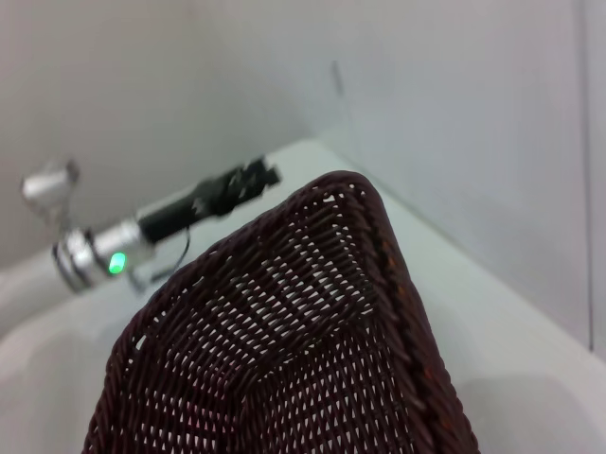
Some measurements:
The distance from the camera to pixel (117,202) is 118 centimeters.
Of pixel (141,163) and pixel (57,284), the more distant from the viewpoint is pixel (141,163).
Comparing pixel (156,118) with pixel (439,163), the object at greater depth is pixel (156,118).
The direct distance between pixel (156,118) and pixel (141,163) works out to 10 centimeters.
